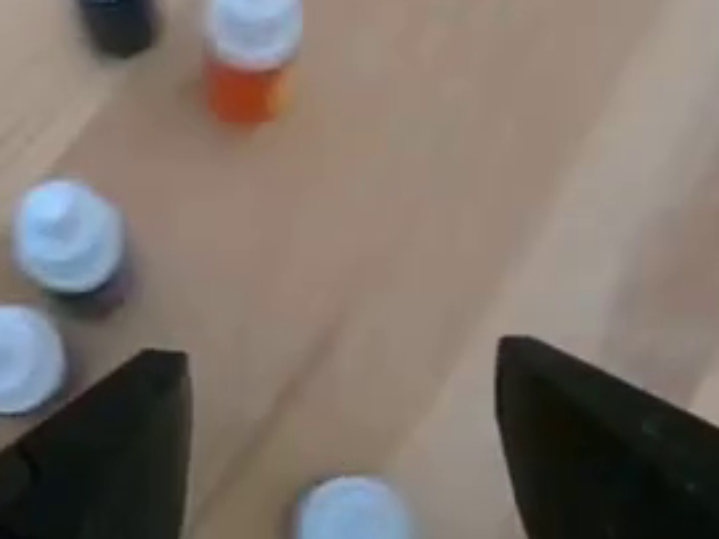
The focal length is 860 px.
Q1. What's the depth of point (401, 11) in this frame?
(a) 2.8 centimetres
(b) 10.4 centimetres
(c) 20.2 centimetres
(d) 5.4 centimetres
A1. (c) 20.2 centimetres

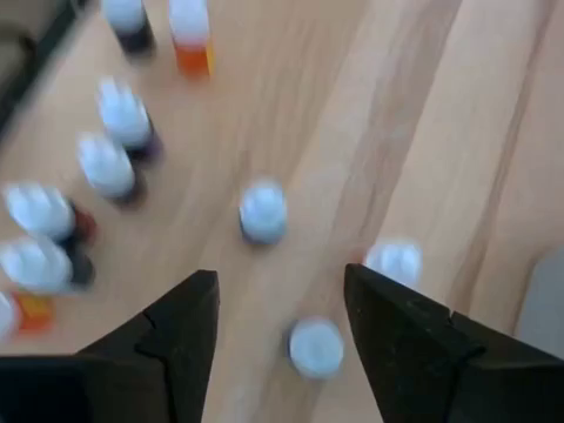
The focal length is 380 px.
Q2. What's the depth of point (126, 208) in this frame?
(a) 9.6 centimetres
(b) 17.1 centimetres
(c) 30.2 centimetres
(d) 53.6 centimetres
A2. (b) 17.1 centimetres

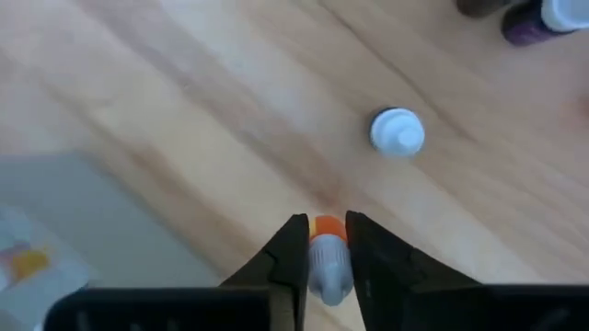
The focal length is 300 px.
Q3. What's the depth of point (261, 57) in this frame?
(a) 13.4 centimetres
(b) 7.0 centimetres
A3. (a) 13.4 centimetres

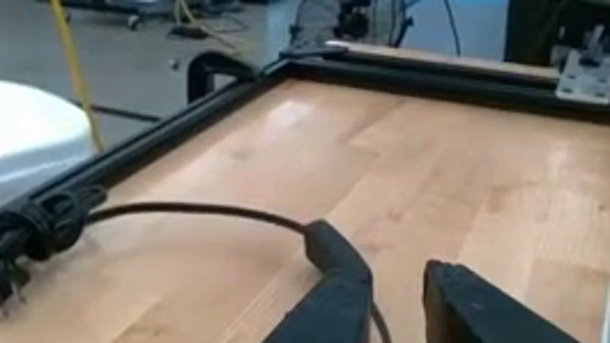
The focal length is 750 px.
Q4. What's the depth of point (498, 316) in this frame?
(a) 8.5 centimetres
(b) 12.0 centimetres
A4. (a) 8.5 centimetres

